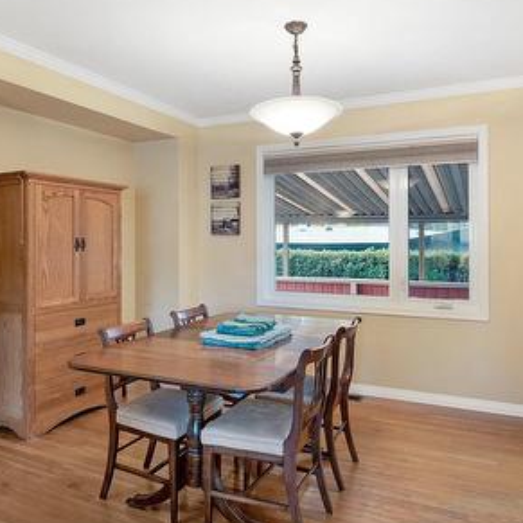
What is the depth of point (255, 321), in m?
2.734
